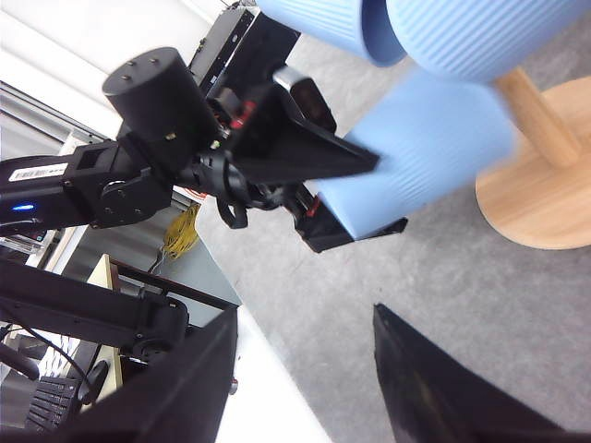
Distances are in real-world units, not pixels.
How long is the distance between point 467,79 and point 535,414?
0.550 ft

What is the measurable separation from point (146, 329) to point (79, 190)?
238 mm

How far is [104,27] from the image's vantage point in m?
2.047

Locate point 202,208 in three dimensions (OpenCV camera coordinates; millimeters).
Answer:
(-224, -27, 928)

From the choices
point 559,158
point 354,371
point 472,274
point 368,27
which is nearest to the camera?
point 368,27

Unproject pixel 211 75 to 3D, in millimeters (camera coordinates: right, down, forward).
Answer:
(-366, -580, 1673)

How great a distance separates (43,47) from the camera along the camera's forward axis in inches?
78.55

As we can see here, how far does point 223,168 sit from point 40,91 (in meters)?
2.247

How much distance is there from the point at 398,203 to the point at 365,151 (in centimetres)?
4.0

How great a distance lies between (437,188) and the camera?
251mm

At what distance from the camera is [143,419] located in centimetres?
7.0

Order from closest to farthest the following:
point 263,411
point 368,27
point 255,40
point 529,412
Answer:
point 529,412
point 368,27
point 263,411
point 255,40

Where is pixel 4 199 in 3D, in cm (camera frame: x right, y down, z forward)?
(-21.7, -1.5, 30.4)

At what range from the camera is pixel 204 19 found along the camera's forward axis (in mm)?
2170

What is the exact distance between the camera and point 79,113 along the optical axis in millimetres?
2161

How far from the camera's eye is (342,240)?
0.316 m

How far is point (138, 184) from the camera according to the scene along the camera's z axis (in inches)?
12.04

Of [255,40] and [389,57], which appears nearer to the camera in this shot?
[389,57]

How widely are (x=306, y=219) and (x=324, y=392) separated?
0.208 m

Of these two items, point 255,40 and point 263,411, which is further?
point 255,40

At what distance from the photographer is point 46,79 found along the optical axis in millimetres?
2049

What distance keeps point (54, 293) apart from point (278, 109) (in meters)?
0.351

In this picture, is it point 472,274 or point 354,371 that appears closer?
point 472,274
